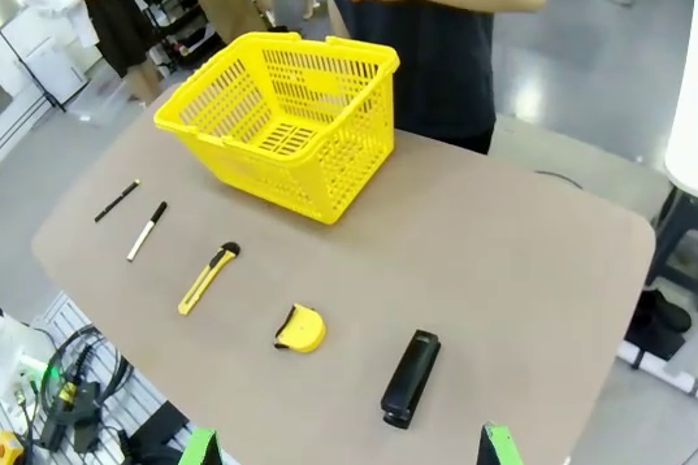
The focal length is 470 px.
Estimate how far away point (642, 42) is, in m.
2.096
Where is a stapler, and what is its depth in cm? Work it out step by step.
Location: (411, 377)
Opposite edges: (393, 372), (424, 384)
Span in pixels = sqrt((424 - 393)^2 + (384 - 372)^2) = 33 px
Real span ≈ 3.8 cm
Distance = focal length * real span / span in pixels = 470 * 3.8 / 33 = 54.1 cm
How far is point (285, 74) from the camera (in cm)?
78.8
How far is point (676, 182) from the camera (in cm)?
63.4
